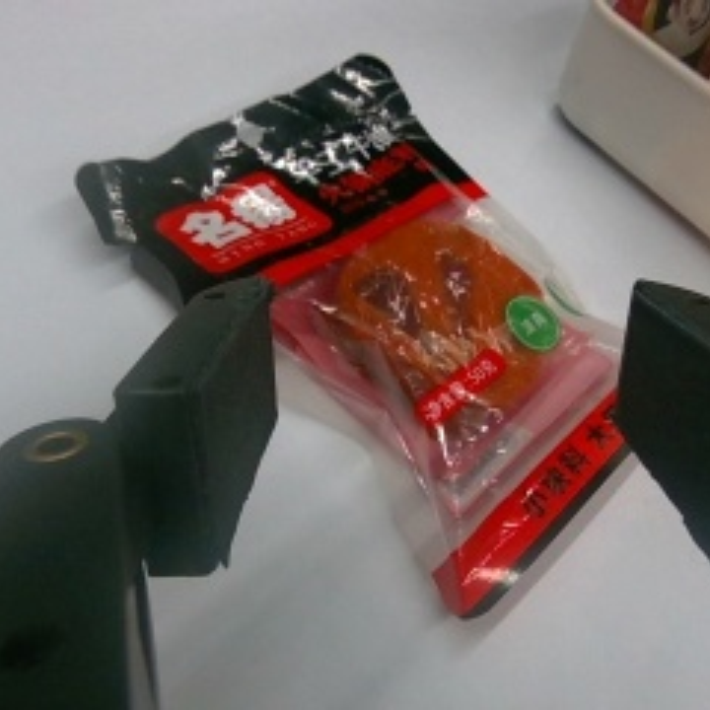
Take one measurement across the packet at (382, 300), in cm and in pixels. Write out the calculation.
Physical size ≈ 15.4 cm
Edges: (218, 123), (578, 511)
Apparent size = √((578 - 218)² + (511 - 123)²) = 529 px
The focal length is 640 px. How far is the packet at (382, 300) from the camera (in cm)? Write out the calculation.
Distance = focal length × physical size / apparent size = 640 × 15.4 / 529 = 18.6 cm
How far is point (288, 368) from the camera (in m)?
0.172
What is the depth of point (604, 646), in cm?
15.3
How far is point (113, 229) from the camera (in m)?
0.168
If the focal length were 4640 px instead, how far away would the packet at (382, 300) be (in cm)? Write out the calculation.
Distance = focal length × physical size / apparent size = 4640 × 15.4 / 529 = 135.1 cm
